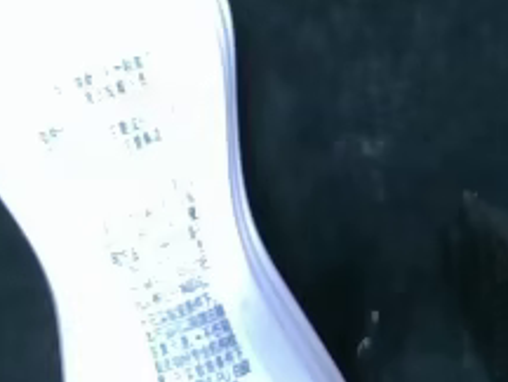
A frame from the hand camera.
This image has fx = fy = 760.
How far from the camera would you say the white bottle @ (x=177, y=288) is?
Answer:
4.1 inches
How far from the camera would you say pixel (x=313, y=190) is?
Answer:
5.7 inches
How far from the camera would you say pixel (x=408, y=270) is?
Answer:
6.0 inches
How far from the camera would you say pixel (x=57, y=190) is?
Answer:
3.9 inches
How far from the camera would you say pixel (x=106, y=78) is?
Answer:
3.9 inches
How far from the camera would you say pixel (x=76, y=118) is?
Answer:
3.9 inches
